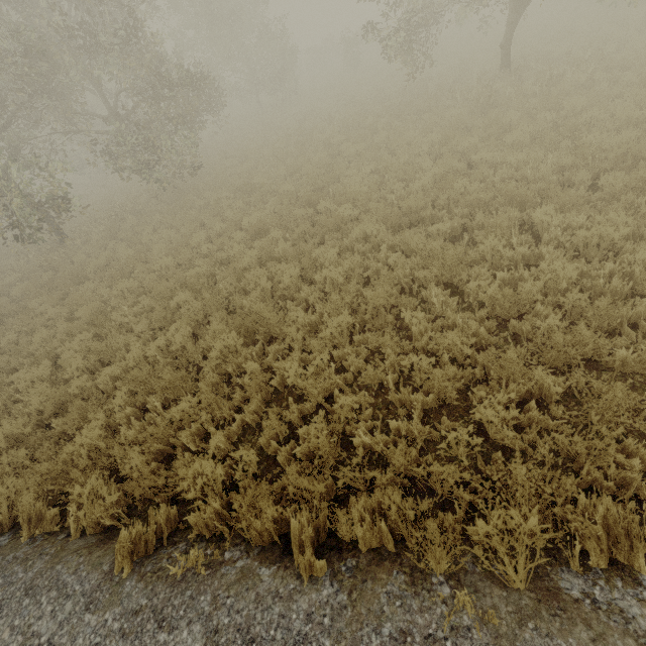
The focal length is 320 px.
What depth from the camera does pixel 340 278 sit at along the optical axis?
21.1 feet

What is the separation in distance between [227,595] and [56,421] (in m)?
5.23

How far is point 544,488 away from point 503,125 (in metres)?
10.5

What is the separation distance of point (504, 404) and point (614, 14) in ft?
67.9

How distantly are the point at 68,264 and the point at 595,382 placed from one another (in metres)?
16.3

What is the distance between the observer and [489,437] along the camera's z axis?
397 centimetres

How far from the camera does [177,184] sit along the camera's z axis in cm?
1709

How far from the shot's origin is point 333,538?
3.58 metres

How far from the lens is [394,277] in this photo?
598cm

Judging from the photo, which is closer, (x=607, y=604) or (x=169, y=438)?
(x=607, y=604)

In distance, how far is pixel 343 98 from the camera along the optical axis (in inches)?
817

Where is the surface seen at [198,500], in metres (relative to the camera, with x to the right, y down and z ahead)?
(-1.72, 2.45, 4.46)

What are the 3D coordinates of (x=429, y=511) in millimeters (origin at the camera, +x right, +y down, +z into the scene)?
(1185, 2094, 3594)

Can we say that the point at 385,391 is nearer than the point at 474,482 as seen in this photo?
No

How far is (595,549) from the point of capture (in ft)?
8.99

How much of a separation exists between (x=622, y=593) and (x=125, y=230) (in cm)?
1737

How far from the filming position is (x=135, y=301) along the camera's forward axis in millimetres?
9062

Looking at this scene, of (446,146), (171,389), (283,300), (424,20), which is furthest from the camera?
(424,20)

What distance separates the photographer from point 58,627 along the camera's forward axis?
11.2 feet

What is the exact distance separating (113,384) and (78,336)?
234cm

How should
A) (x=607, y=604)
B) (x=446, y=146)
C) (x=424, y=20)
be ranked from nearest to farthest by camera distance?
(x=607, y=604) → (x=446, y=146) → (x=424, y=20)

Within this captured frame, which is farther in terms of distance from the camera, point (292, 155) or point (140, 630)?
point (292, 155)

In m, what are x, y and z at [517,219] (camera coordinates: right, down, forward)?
(3.89, -2.07, 6.46)
